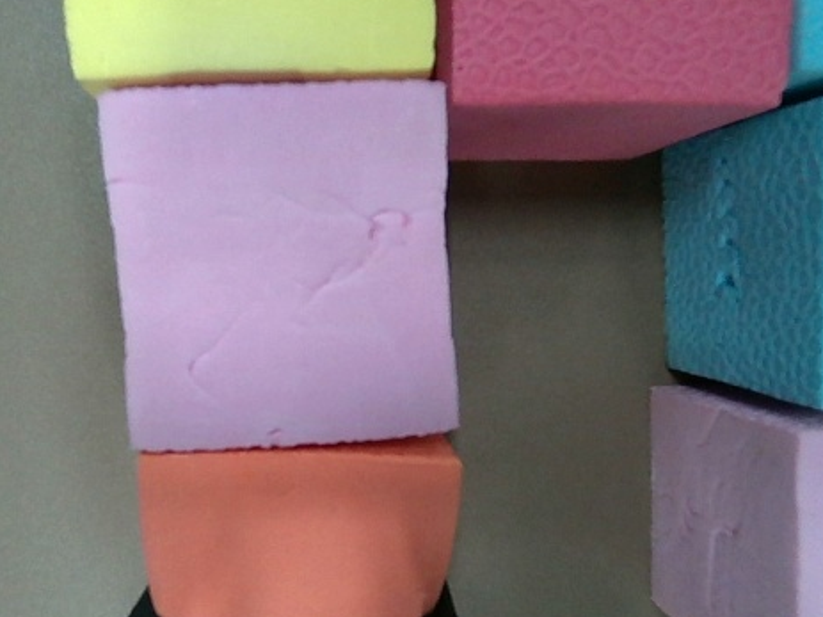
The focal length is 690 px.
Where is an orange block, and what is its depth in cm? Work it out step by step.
Position in the image: (299, 600)
Endpoints: (158, 614), (435, 597)
Span in the image = √((435 − 158)² + (614 − 597)²) = 278 px
Actual span ≈ 5.4 cm
Distance from the camera = focal length × actual span ÷ span in the image = 690 × 5.4 ÷ 278 = 13.4 cm
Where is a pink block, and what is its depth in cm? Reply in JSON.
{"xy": [285, 260], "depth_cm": 12.0}
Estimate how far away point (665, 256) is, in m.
0.184
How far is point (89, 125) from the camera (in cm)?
17.2
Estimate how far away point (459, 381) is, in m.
0.186
